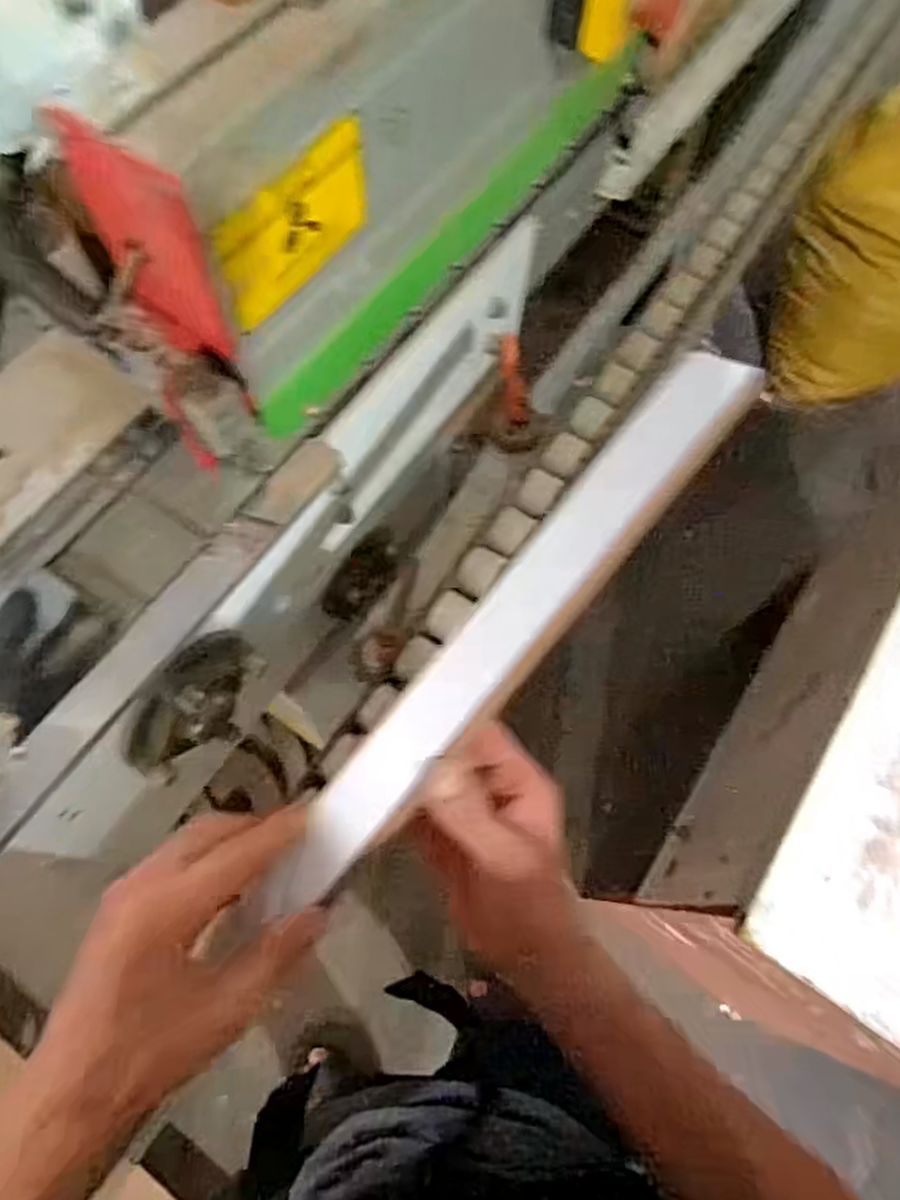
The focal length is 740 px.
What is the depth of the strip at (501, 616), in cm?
37.2
